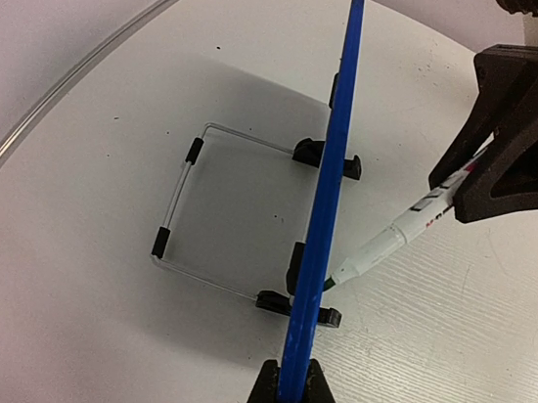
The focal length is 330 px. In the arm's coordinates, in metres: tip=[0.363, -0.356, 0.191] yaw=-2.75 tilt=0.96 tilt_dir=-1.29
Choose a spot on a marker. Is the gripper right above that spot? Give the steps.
Marker: pixel (418, 217)
Spot straight below the gripper: (294, 369)
Error right in the picture ≈ 0.043 m
Error up in the picture ≈ 0.050 m
Picture right, in the arm's axes = (cos(yaw), sin(yaw)) = (cos(-2.75), sin(-2.75)) = (-0.924, -0.382)
Picture up, in the arm's axes = (-sin(yaw), cos(yaw)) = (0.382, -0.924)
Move = error right · picture right + error up · picture up = 0.043 · (-0.924, -0.382) + 0.050 · (0.382, -0.924) = (-0.021, -0.063) m
Target = tip + move = (0.363, -0.356) + (-0.021, -0.063) = (0.342, -0.419) m
Distance to move = √((-0.021)² + (-0.063)²) = 0.066 m
Lined up (within 0.02 m)? 0.066 ≥ 0.02, so no
